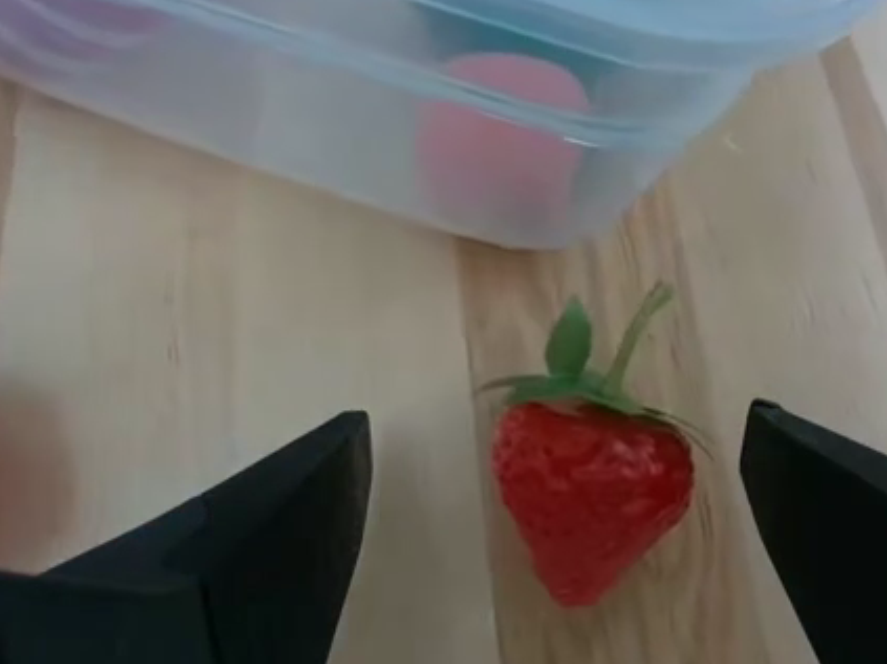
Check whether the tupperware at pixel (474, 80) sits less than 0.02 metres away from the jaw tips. No.
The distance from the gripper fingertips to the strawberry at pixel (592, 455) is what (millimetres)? ~10 millimetres.
